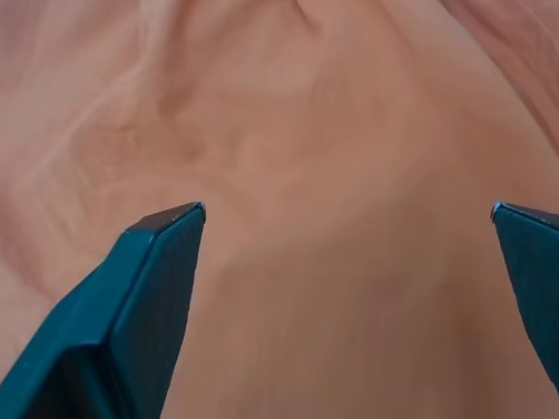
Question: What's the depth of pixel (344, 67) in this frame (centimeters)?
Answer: About 17.4 cm

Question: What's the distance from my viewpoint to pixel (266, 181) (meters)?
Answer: About 0.165 m

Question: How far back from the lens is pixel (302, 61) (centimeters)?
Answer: About 18.0 cm

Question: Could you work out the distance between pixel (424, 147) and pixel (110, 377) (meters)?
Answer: About 0.120 m

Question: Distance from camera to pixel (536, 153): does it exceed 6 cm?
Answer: Yes

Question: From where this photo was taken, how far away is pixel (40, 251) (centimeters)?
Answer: About 16.6 cm

